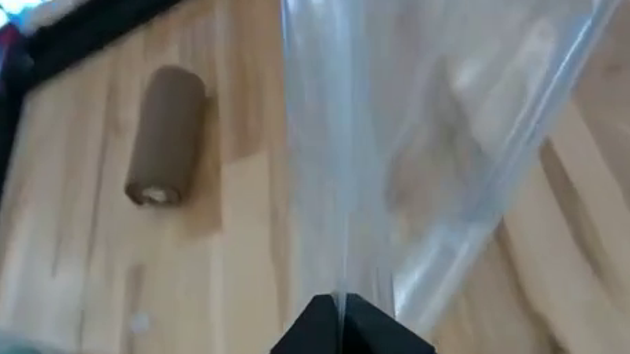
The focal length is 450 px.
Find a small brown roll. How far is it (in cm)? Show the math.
Pixel: (171, 110)
Edge pixels: (154, 205), (181, 70)
Size in pixels = sqrt((181 - 154)**2 + (205 - 70)**2) = 138 px
Real size ~ 11.0 cm
Distance from the camera = focal length * real size / size in pixels = 450 * 11.0 / 138 = 35.9 cm
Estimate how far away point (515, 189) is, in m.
0.228
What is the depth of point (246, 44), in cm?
37.6
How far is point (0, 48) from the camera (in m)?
0.542
